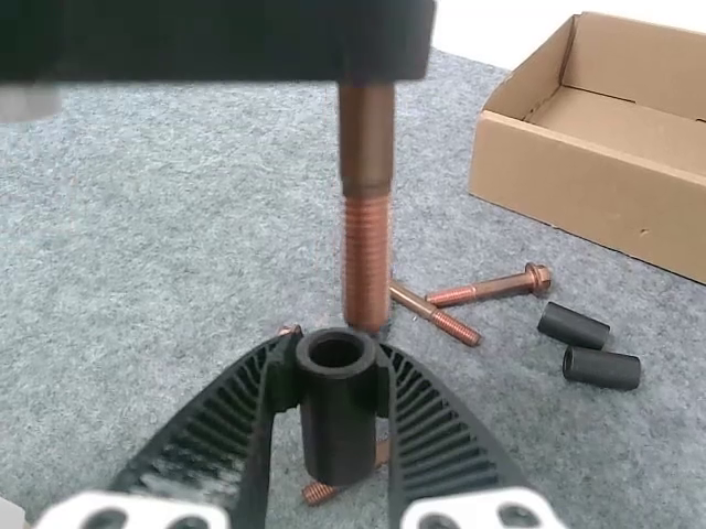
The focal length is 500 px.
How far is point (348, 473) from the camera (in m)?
0.133
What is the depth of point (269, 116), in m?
0.449
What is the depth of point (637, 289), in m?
0.307
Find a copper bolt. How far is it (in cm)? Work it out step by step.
Position in the image: (535, 281)
Edge pixels: (443, 290), (550, 276)
Span in pixels = sqrt((550 - 443)^2 + (290 - 276)^2) = 108 px
True span ≈ 6.3 cm
Depth = focal length * true span / span in pixels = 500 * 6.3 / 108 = 29.2 cm
